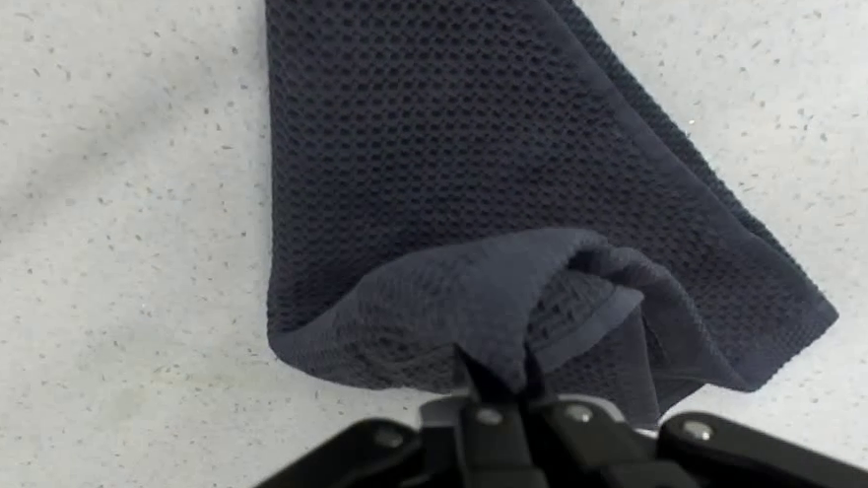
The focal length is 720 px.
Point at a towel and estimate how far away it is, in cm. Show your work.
Pixel: (432, 156)
Opposite edges: (273, 193), (732, 193)
Size in pixels = 732 − 273 = 459 px
Actual size ≈ 18.7 cm
Depth = focal length × actual size ÷ size in pixels = 720 × 18.7 ÷ 459 = 29.3 cm
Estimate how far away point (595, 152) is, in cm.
28.5
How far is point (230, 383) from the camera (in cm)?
35.4
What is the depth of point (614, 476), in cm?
10.1
